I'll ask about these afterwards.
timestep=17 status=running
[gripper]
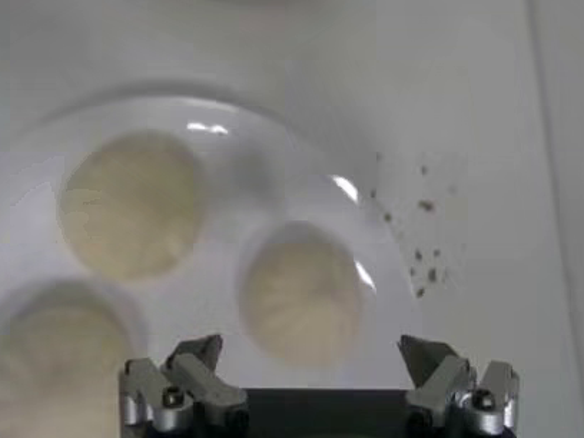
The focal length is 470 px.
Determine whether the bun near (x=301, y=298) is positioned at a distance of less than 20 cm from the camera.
no

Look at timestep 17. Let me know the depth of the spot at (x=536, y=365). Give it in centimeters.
37.4

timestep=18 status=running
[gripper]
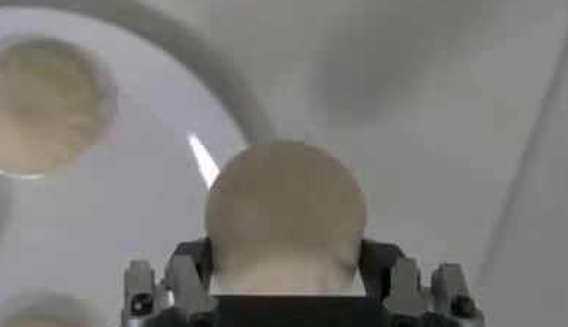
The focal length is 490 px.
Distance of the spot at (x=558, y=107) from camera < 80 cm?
yes

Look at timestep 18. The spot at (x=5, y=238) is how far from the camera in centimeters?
36.1

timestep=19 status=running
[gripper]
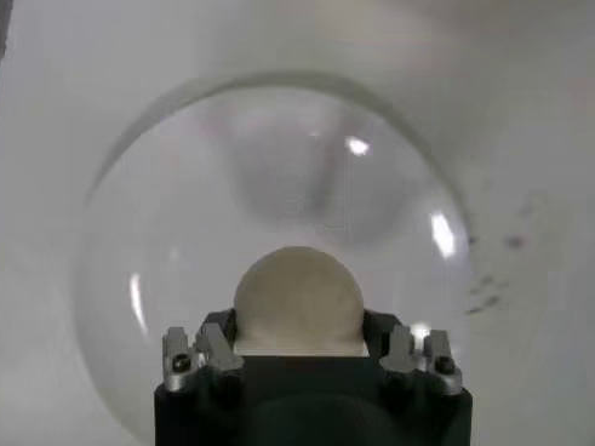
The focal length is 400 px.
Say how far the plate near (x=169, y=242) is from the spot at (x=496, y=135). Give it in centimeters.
30.5

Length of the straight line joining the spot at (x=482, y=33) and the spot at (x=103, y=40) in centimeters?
31.8

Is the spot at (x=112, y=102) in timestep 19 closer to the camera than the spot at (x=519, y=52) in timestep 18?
yes

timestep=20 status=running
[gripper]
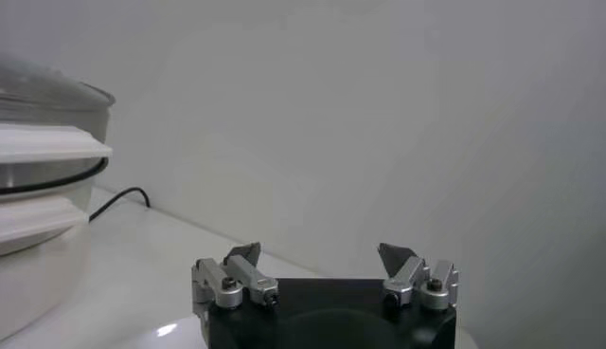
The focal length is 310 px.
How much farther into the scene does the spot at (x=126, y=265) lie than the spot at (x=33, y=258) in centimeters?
15.6

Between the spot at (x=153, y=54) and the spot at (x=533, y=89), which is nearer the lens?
spot at (x=533, y=89)

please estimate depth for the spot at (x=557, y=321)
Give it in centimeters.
47.4

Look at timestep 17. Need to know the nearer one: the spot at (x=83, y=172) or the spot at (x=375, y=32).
spot at (x=83, y=172)

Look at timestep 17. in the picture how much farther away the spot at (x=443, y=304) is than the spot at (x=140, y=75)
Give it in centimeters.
5.5

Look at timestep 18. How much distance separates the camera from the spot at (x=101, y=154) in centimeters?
37.0

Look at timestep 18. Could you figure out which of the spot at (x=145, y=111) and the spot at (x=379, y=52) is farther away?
spot at (x=379, y=52)

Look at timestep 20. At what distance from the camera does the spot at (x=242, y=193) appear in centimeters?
57.1

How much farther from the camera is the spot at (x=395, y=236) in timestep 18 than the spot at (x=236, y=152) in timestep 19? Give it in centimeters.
13.4

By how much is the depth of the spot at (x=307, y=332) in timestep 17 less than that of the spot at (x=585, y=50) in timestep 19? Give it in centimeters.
5.2

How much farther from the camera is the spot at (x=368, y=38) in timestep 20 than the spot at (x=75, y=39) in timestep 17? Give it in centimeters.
19.0

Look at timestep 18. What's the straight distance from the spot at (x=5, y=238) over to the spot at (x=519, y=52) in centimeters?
48.1

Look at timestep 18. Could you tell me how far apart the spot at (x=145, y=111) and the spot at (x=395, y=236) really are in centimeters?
25.3

